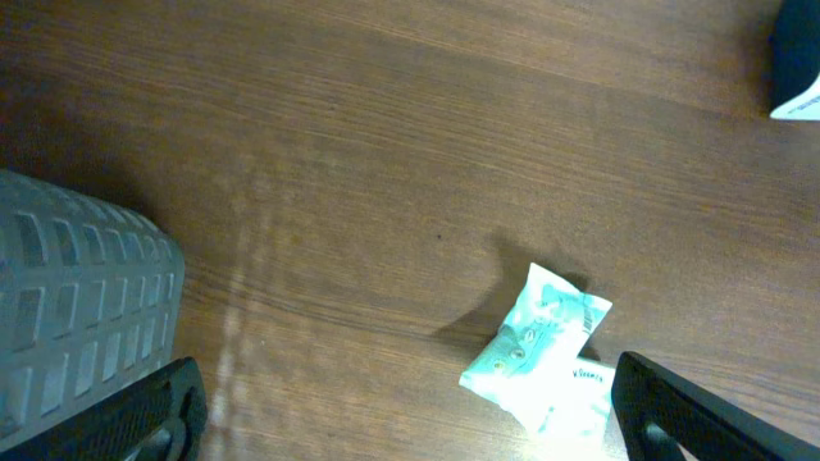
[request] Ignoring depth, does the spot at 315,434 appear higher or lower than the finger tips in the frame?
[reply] Lower.
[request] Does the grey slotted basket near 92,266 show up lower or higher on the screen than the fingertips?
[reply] Higher.
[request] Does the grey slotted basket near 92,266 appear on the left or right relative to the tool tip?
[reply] Left.
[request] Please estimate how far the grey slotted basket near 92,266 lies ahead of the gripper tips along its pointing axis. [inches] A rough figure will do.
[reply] Approx. 5 in.
